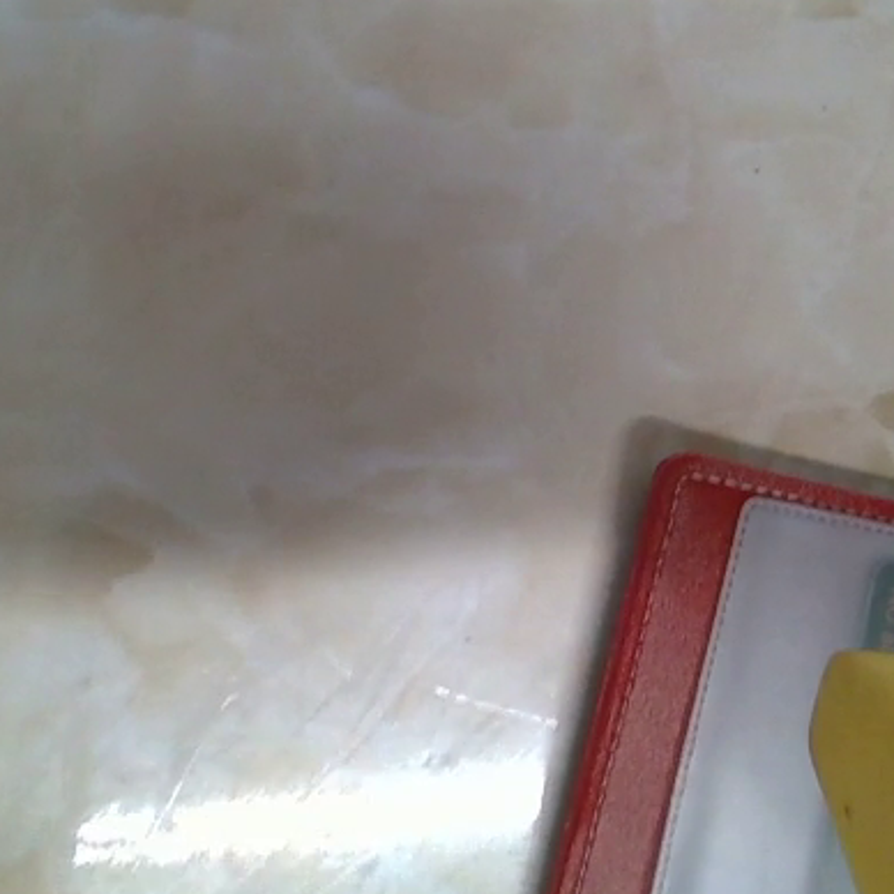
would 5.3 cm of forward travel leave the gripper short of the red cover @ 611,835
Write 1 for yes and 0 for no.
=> 0
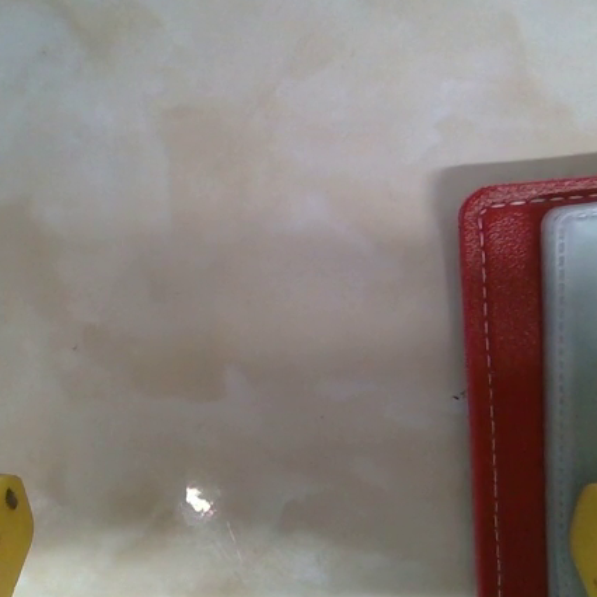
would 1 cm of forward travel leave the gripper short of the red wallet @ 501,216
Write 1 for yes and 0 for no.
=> 1
